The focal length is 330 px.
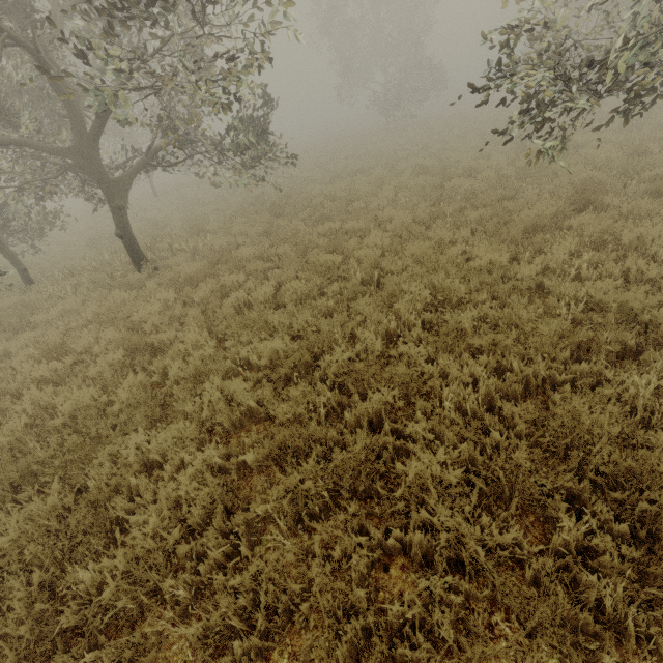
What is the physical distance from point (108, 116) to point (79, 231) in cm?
1354

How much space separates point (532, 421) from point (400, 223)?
20.4ft

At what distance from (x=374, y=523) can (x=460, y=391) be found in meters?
1.66

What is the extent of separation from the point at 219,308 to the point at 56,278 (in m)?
8.40

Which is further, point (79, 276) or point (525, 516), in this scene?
point (79, 276)

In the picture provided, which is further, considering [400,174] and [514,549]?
[400,174]

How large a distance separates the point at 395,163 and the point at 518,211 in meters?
9.16

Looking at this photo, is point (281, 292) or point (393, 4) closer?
point (281, 292)

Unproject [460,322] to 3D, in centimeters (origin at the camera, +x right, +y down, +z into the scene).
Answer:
(183, -13, 471)

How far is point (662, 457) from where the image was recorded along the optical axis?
7.85 ft

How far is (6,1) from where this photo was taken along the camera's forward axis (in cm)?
673

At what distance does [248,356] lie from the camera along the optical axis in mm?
5414

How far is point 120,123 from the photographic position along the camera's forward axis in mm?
6020

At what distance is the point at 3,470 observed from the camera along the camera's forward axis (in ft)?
13.8

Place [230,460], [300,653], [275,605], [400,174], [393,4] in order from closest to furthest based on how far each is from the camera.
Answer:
[300,653]
[275,605]
[230,460]
[400,174]
[393,4]

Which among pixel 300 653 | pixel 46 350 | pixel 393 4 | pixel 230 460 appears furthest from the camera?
pixel 393 4

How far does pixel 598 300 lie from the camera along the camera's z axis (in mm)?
4484

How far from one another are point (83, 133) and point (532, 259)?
10596mm

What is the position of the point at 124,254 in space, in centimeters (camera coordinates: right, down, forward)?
(-693, -259, 1111)

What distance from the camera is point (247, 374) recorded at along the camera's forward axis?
500 cm

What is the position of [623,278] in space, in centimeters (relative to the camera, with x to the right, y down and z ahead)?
(455, -83, 517)

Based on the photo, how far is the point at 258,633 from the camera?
2471mm

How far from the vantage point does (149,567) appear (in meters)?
3.09
